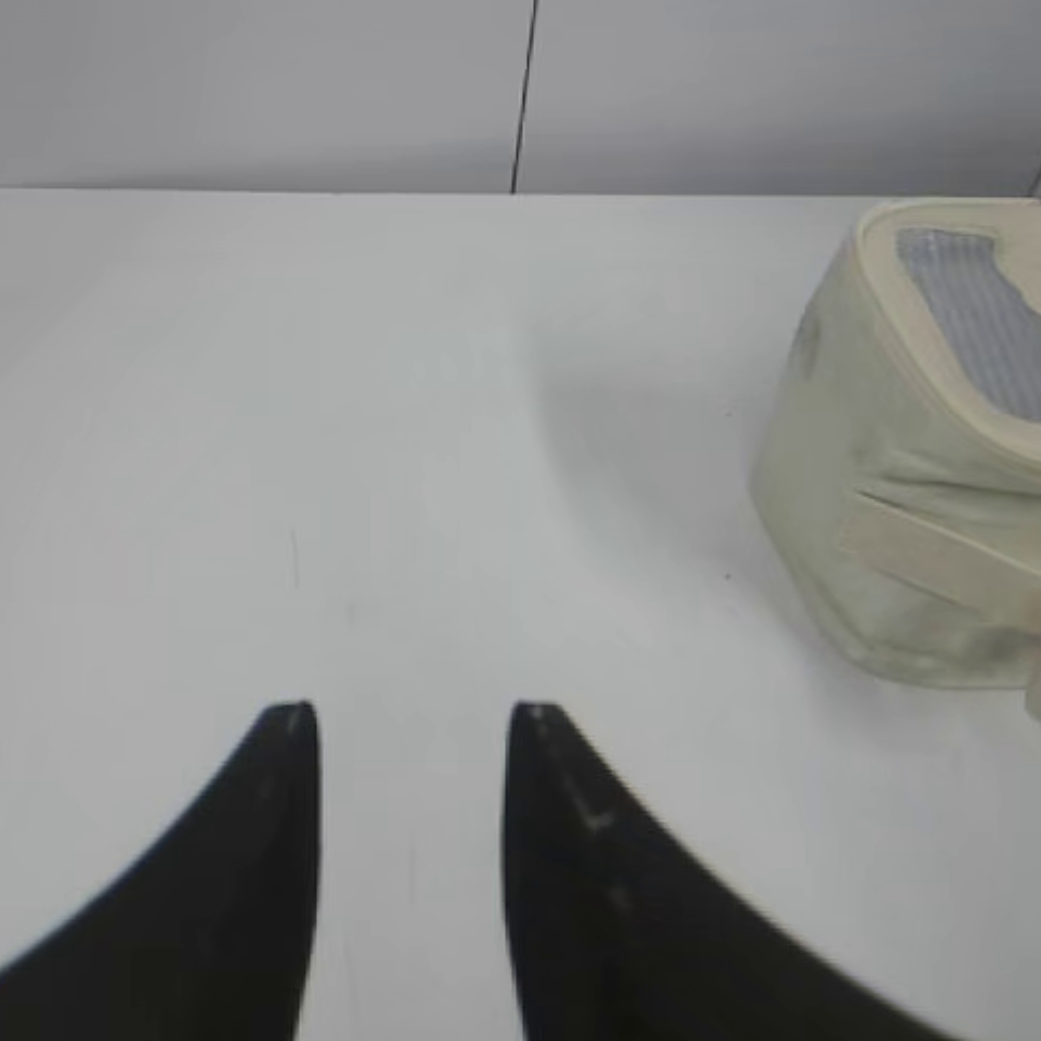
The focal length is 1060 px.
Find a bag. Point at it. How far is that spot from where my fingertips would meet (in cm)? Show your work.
Where the fingertips would meet: at (412, 800), depth ~ 12.0 cm
Bag: at (931, 445), depth ~ 37.1 cm
Ahead = object depth - fingertip depth = 37.1 - 12.0 = 25.1 cm
Right of the fingertips ~ 18.5 cm
Down from the fingertips ~ -4.9 cm
Straight-line distance = sqrt(ahead**2 + right**2 + down**2) = sqrt(25.1**2 + 18.5**2 + (-4.9)**2) = 31.6 cm
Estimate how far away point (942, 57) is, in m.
0.713
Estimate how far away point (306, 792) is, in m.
0.101
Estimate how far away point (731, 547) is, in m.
0.492
